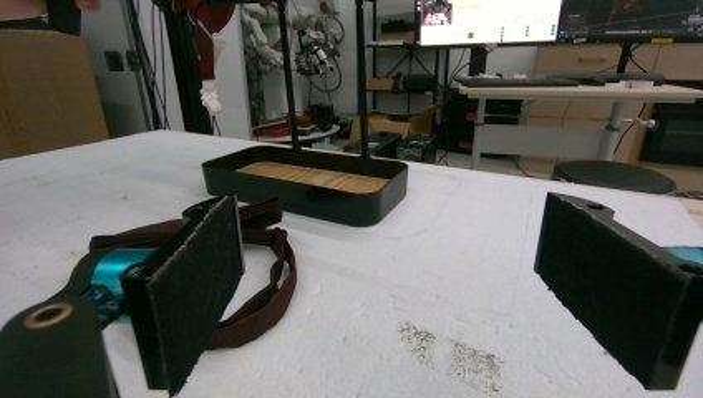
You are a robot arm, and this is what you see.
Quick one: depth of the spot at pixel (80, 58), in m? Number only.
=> 1.67
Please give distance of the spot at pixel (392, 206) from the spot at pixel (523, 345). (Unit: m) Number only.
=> 0.17
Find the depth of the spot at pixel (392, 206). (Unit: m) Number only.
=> 0.33
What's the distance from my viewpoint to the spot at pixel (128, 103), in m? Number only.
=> 2.03
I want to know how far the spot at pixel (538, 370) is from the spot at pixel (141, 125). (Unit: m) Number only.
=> 2.32
